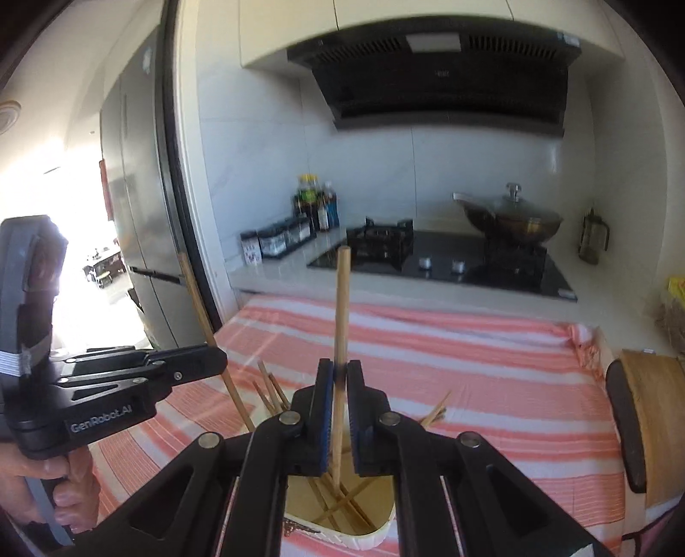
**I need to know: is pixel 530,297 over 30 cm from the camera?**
Yes.

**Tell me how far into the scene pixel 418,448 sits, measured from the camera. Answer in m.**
0.069 m.

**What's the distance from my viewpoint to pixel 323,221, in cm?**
107.9 cm.

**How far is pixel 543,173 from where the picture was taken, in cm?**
68.7 cm.

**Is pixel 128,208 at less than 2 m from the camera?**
Yes.

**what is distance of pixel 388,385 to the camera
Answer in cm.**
41.5 cm.

